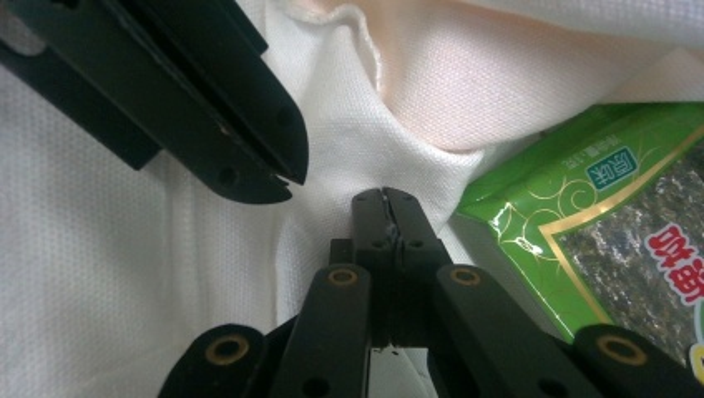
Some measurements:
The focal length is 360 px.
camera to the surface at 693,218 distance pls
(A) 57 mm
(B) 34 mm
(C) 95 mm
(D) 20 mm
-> C
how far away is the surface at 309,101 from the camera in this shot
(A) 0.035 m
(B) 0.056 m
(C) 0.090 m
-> C
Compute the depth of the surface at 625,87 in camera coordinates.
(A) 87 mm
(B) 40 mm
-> A
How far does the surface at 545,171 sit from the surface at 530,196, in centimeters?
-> 0.8 cm
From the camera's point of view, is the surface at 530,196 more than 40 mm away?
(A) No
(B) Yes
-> B
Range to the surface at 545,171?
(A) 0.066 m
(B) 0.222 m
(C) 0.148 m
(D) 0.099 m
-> D
